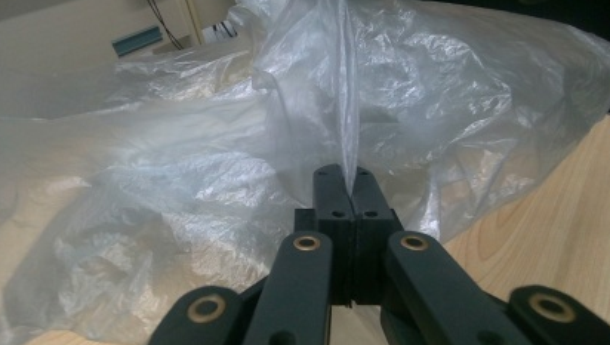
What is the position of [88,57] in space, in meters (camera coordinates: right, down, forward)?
(-0.853, -0.455, 1.262)

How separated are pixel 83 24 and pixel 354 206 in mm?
1501

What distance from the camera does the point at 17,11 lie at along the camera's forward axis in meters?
1.06

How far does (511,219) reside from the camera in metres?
0.28

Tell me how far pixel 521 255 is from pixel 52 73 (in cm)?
153.7

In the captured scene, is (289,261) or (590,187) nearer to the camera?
(289,261)

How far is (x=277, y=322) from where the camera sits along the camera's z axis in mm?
51

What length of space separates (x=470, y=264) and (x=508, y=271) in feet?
0.09

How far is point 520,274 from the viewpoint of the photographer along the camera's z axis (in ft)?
0.79

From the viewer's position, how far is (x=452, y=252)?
260mm

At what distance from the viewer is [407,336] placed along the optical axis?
6.6cm

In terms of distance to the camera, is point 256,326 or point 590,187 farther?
point 590,187

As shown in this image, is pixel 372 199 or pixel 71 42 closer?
pixel 372 199

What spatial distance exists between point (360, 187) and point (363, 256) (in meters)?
0.02

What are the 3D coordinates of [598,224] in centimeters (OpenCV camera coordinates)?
(24.6, 4.3, 26.5)

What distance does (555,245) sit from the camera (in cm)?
25.5

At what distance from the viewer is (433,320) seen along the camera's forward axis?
52 mm
